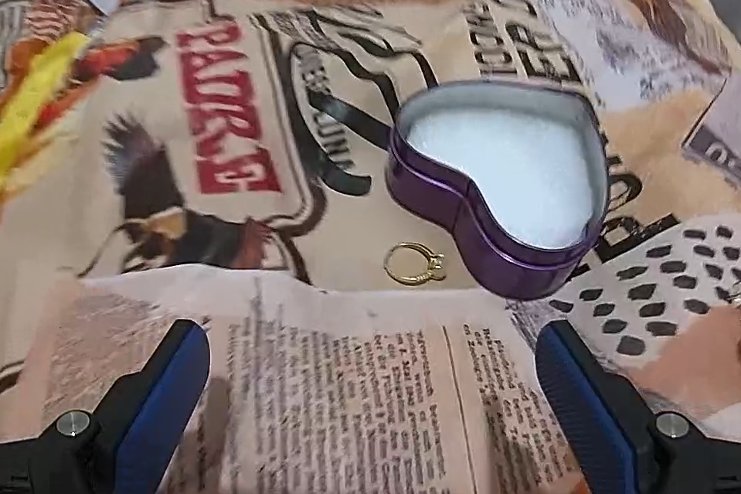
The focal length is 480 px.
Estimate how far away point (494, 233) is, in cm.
18.0
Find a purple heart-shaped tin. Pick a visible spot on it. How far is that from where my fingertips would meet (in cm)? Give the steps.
Where the fingertips would meet: pixel (371, 324), depth ≈ 13.1 cm
Purple heart-shaped tin: pixel (531, 144), depth ≈ 21.2 cm
Forward = object depth - fingertip depth = 21.2 - 13.1 = 8.1 cm
Right of the fingertips ≈ 7.4 cm
Down from the fingertips ≈ -6.1 cm
Straight-line distance = √(forward² + right² + down²) = √(8.1² + 7.4² + (-6.1)²) = 12.6 cm
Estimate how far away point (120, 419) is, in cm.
7.3
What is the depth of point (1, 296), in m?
0.169
